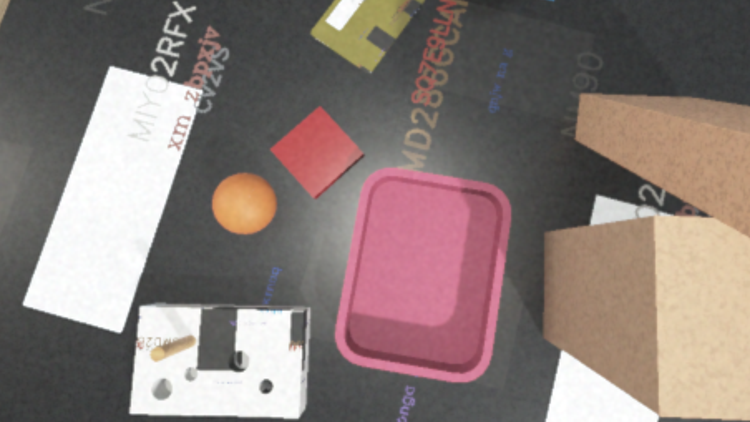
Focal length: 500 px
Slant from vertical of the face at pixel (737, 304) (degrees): 90
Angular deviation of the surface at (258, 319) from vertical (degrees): 90
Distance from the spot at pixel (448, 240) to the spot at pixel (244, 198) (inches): 5
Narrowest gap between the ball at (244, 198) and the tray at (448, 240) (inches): 2
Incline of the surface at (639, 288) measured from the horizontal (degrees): 90
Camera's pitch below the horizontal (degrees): 83
